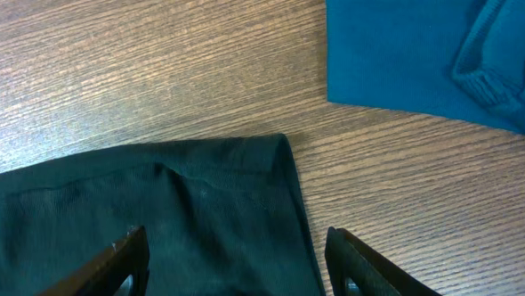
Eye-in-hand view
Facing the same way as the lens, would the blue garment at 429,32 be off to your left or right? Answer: right
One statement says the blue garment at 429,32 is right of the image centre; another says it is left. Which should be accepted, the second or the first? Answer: the first
